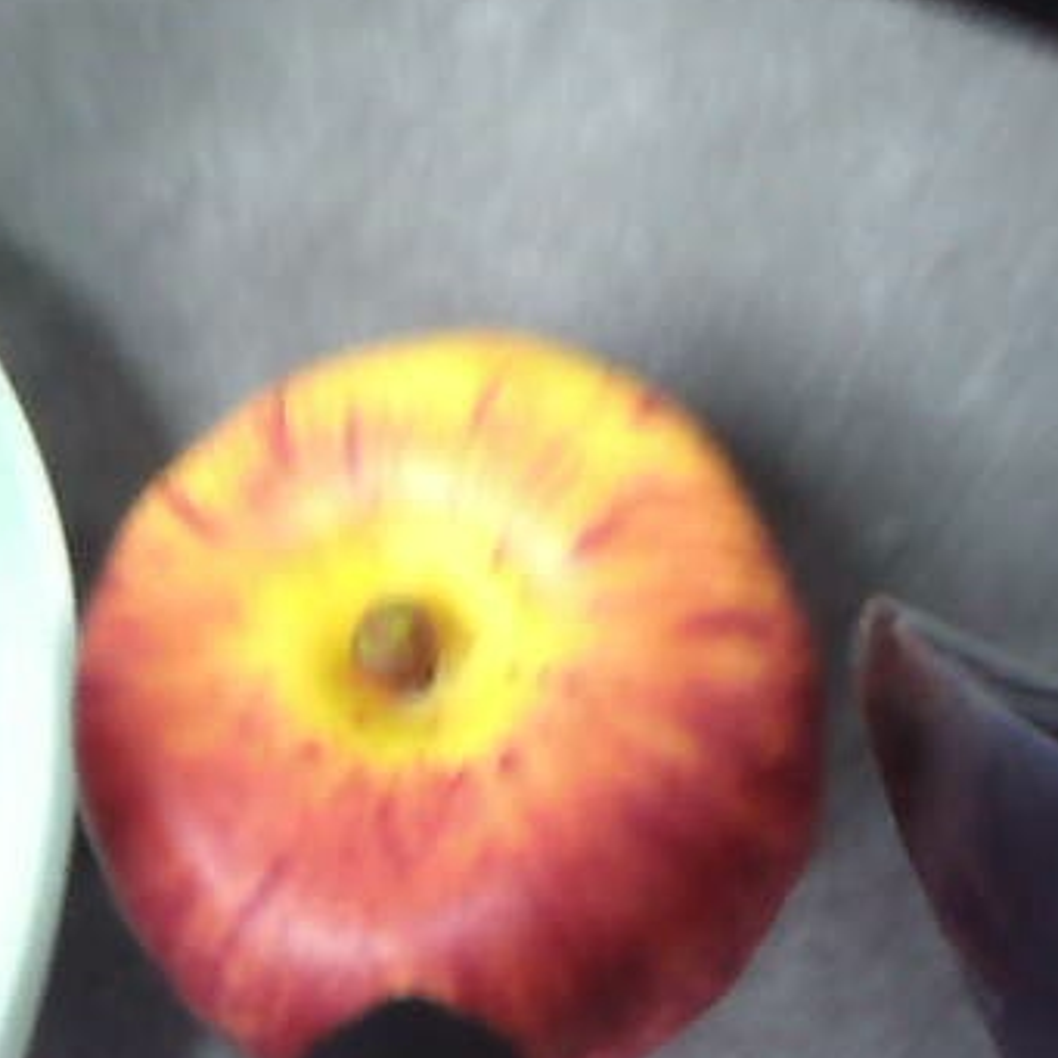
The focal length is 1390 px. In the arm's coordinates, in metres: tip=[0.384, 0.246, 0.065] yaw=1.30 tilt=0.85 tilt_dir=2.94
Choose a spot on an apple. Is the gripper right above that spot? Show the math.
Apple: at (442, 702)
Where the gripper would land: (386, 641)
Gap right in the image ≈ 0.006 m
Gap up in the image ≈ -0.010 m
Image right, in the arm's axes = (cos(yaw), sin(yaw)) = (cos(1.30), sin(1.30)) = (0.267, 0.964)
Image up, in the arm's axes = (-sin(yaw), cos(yaw)) = (-0.964, 0.267)
Move = gap right × image right + gap up × image up = 0.006 × (0.267, 0.964) + (-0.010) × (-0.964, 0.267) = (0.011, 0.003) m
New position = tip + move = (0.384, 0.246) + (0.011, 0.003) = (0.395, 0.249) m
Length of the move = √(0.011² + 0.003²) = 0.011 m
Lined up (within 0.02 m)? 0.011 < 0.02, so yes
